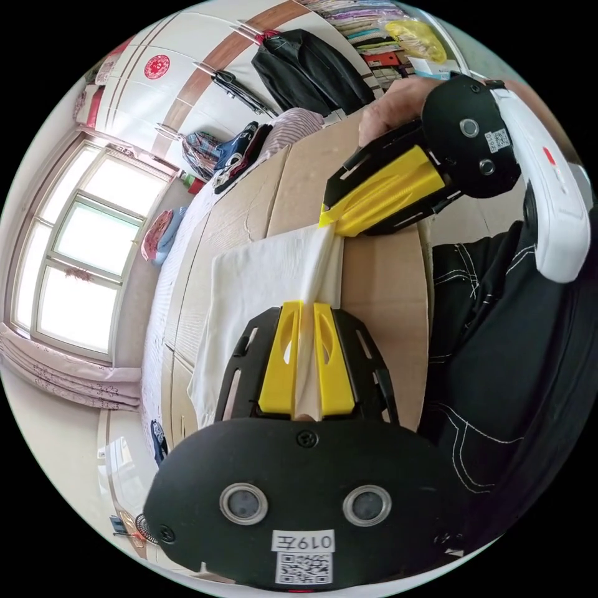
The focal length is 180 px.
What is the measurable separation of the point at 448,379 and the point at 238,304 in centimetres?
40.3

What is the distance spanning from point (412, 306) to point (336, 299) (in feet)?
0.332

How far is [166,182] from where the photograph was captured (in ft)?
7.875

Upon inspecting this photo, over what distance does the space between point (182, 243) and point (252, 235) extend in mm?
1431

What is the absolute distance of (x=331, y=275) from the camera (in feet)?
0.793

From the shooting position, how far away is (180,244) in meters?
1.465

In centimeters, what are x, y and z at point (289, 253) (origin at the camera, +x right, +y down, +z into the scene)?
(-2.2, -9.2, 32.1)

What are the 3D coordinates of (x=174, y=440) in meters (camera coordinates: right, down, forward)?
(-0.650, 0.699, 0.590)

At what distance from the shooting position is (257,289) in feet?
1.163

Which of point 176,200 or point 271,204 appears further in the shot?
point 176,200

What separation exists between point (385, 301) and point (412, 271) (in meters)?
0.054

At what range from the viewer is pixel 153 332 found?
1.510m

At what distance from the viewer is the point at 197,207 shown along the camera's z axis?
144.4cm

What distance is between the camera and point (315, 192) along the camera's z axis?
34.9 centimetres

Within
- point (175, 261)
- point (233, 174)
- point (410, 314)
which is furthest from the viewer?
point (175, 261)

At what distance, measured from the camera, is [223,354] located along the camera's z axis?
0.383m

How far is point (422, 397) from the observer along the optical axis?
16.2 cm

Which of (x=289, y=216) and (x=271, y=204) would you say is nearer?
(x=289, y=216)

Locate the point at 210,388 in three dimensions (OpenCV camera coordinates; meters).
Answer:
(-0.233, 0.218, 0.386)

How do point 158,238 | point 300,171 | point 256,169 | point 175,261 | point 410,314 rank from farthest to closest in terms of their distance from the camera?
point 158,238, point 175,261, point 256,169, point 300,171, point 410,314

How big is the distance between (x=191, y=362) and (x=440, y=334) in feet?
2.272

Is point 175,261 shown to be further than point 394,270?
Yes

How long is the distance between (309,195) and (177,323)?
2.724 ft
